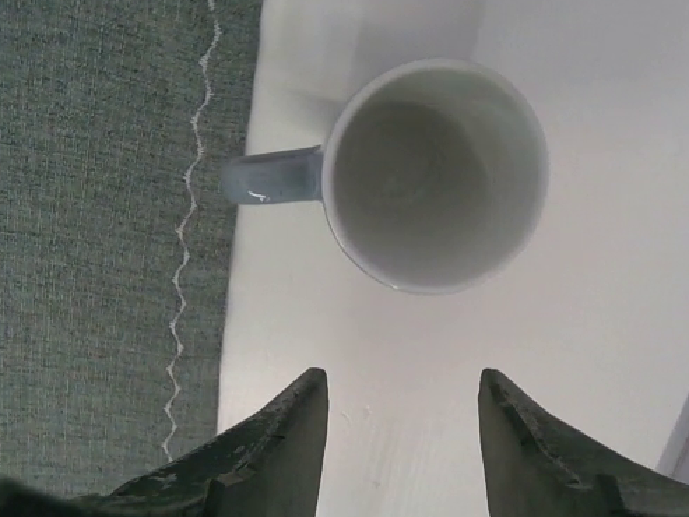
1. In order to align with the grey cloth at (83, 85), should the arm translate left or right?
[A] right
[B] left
[B]
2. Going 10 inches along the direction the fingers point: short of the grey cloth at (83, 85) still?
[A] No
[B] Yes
[A]
